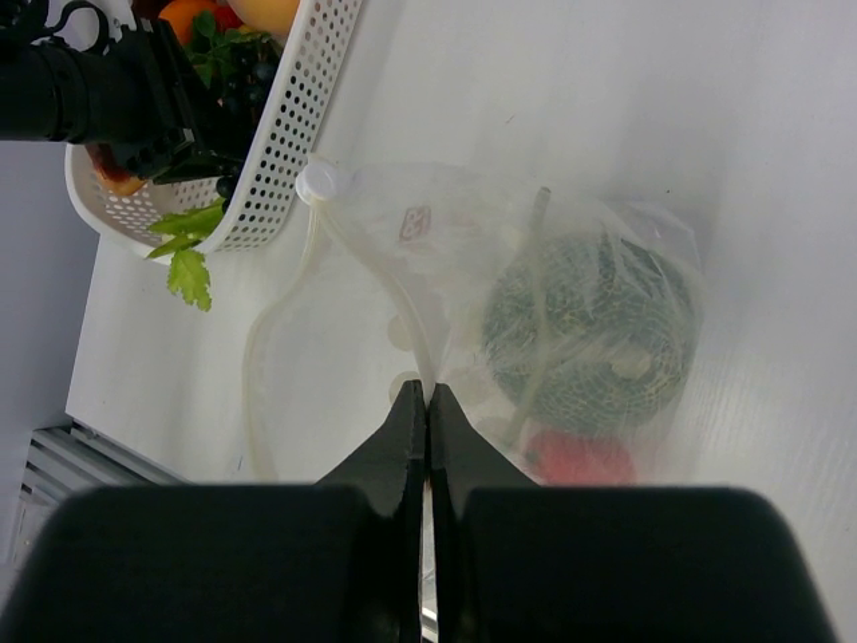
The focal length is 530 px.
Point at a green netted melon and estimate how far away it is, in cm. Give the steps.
Pixel: (620, 322)
Edges: (490, 295), (688, 371)
Span in the image = sqrt((688 - 490)^2 + (371 - 295)^2) = 212 px
True span ≈ 14.7 cm
Distance = focal length * true span / span in the image = 530 * 14.7 / 212 = 36.8 cm
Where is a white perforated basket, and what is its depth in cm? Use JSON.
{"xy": [323, 27], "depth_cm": 41.7}
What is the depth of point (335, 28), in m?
0.435
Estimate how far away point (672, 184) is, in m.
0.358
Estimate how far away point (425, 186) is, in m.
0.432
